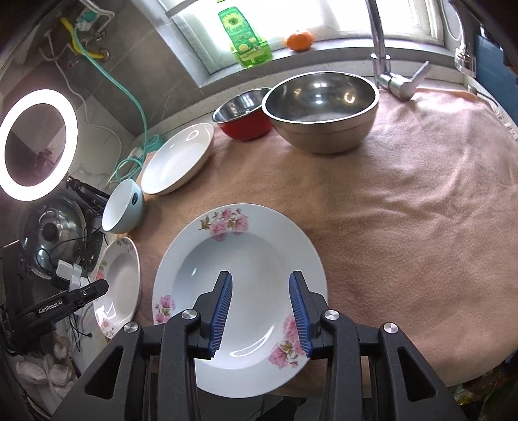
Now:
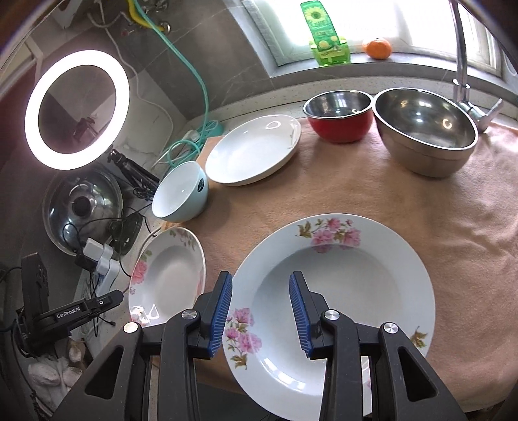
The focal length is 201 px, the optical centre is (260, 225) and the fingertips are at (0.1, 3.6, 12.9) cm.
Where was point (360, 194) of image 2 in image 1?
[259, 183]
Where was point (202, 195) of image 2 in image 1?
[137, 207]
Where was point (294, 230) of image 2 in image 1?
[197, 225]
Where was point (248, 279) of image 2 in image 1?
[167, 271]
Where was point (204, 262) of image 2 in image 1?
[138, 263]
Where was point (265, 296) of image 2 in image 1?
[182, 284]
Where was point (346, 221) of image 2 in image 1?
[236, 210]
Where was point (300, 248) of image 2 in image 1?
[203, 240]
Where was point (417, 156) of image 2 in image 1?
[308, 138]
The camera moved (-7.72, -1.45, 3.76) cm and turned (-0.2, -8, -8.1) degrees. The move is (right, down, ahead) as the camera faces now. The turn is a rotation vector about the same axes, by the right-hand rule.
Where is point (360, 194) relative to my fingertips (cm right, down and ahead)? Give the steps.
Same point in image 1: (259, 183)
Lens distortion: too large to triangulate
Depth ≈ 21.7 cm
Right of the camera ≈ 11.9 cm
Down from the camera ≈ -3.7 cm
Offset = (right, down, depth) - fingertips = (11.9, -3.7, 21.7) - (0.1, 3.6, 12.9) = (11.8, -7.3, 8.8) cm
Between the fingers? no
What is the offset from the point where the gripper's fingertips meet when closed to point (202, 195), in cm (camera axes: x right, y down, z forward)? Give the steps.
Same point in image 1: (137, 207)
Lens distortion: too large to triangulate
Depth ≈ 29.2 cm
Right of the camera ≈ -8.8 cm
Down from the camera ≈ -4.5 cm
Offset = (right, down, depth) - fingertips = (-8.8, -4.5, 29.2) - (0.1, 3.6, 12.9) = (-8.9, -8.1, 16.3) cm
Between the fingers? no
